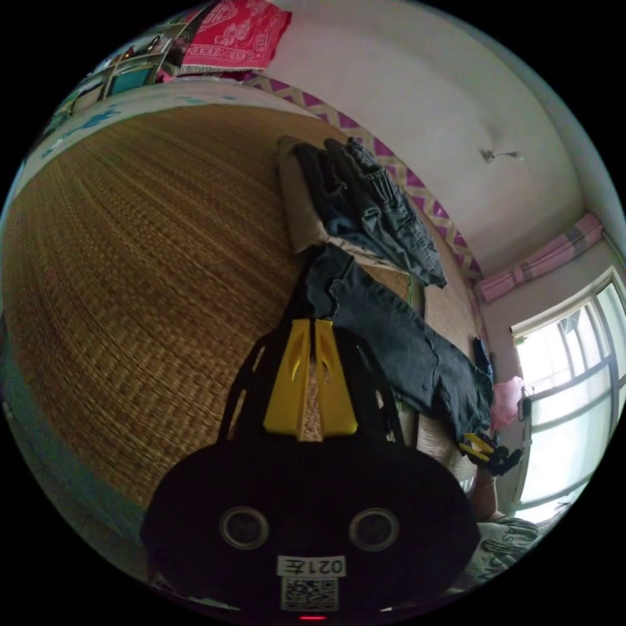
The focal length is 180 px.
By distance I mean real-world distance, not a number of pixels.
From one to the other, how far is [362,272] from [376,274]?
7.2 centimetres

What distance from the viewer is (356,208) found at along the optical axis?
10.87 inches

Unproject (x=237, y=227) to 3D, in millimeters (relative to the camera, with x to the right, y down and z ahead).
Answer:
(-117, -135, 241)

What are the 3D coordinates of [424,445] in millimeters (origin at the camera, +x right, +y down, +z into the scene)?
(256, 295, 328)

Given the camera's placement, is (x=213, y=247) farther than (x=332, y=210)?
No

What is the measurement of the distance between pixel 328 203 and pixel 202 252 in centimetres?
21.1

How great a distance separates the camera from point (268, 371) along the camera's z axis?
0.082 meters

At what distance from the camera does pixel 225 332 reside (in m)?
0.189

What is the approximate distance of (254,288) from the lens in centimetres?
22.7

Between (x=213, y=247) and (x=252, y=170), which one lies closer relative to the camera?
(x=213, y=247)

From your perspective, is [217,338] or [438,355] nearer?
[217,338]

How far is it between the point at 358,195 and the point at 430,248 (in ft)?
0.955

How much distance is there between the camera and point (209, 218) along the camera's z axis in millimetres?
220

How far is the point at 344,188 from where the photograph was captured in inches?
10.38

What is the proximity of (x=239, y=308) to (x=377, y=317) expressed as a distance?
24.6cm

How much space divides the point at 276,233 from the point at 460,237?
2420 mm

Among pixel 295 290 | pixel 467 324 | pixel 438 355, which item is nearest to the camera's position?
pixel 295 290

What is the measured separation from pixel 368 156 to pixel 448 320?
69.4 cm

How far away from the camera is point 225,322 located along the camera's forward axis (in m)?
0.192

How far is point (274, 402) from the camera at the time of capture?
2.73 inches

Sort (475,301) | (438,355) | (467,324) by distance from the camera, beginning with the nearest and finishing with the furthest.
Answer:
(438,355)
(467,324)
(475,301)

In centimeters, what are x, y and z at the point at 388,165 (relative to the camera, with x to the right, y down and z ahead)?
(73.4, -155.6, 140.1)

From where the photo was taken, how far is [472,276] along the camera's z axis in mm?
1950
